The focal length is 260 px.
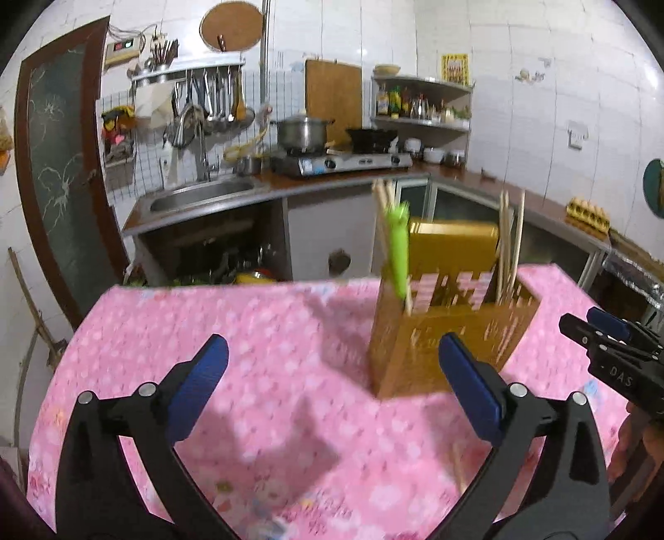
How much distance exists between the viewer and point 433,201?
1393 mm

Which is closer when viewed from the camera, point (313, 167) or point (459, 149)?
point (313, 167)

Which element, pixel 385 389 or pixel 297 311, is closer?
pixel 385 389

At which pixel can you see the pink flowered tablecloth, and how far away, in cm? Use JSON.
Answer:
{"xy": [266, 332], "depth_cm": 31.6}

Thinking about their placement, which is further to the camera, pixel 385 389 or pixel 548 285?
pixel 548 285

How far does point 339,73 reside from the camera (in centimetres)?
131.2

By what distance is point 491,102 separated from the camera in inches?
49.50

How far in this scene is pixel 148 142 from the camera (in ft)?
3.074

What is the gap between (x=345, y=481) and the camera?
163mm

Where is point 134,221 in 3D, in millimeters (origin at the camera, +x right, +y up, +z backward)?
(-696, 152, -699)

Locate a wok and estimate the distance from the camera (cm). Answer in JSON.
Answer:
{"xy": [371, 139], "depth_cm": 125.1}

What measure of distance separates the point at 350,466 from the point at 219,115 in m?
1.352

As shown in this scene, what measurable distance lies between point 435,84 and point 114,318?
199.8 cm

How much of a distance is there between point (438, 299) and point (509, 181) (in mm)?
1697

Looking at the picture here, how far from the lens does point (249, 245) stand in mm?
1330

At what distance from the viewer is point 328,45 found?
1186 mm

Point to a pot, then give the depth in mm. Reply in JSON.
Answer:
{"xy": [300, 132], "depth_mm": 1057}

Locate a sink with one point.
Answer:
(199,197)

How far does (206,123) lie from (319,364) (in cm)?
116.8

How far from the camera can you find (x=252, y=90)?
3.641 ft

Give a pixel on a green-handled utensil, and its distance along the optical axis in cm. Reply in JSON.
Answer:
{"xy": [397, 253], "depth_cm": 21.7}

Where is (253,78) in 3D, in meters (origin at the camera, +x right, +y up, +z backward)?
(-0.425, 1.012, -1.075)

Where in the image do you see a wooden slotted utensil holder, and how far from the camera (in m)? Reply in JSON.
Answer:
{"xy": [422, 360], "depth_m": 0.205}
